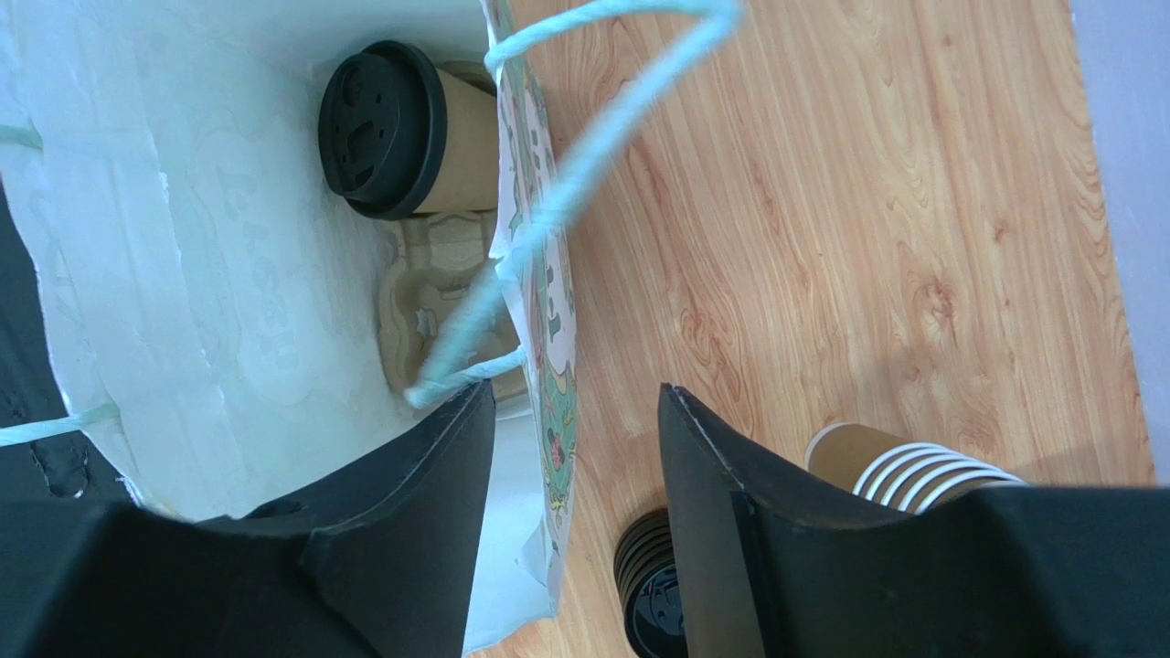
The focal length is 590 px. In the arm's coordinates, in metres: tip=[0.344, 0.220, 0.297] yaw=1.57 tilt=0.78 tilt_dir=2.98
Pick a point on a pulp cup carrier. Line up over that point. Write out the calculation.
Pulp cup carrier: at (440, 274)
Spot straight below the gripper: (522, 306)
Gap right in the image ≈ -0.056 m
Gap up in the image ≈ 0.025 m
Image right, in the arm's axes = (cos(yaw), sin(yaw)) = (cos(1.57), sin(1.57)) = (0.001, 1.000)
Image up, in the arm's axes = (-sin(yaw), cos(yaw)) = (-1.000, 0.001)
Move = gap right × image right + gap up × image up = -0.056 × (0.001, 1.000) + 0.025 × (-1.000, 0.001) = (-0.025, -0.056) m
Goal = tip + move = (0.344, 0.220) + (-0.025, -0.056) = (0.319, 0.164) m
Distance to move = √((-0.025)² + (-0.056)²) = 0.061 m
Lined up before moving (within 0.02 m)? 0.061 ≥ 0.02, so no
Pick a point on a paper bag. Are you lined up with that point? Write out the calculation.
Paper bag: at (178, 274)
Spot straight below the gripper: (522, 306)
Gap right in the image ≈ -0.125 m
Gap up in the image ≈ 0.031 m
Image right, in the arm's axes = (cos(yaw), sin(yaw)) = (cos(1.57), sin(1.57)) = (0.001, 1.000)
Image up, in the arm's axes = (-sin(yaw), cos(yaw)) = (-1.000, 0.001)
Move = gap right × image right + gap up × image up = -0.125 × (0.001, 1.000) + 0.031 × (-1.000, 0.001) = (-0.031, -0.125) m
Goal = tip + move = (0.344, 0.220) + (-0.031, -0.125) = (0.313, 0.095) m
Distance to move = √((-0.031)² + (-0.125)²) = 0.129 m
Lined up (within 0.02 m)? 0.129 ≥ 0.02, so no
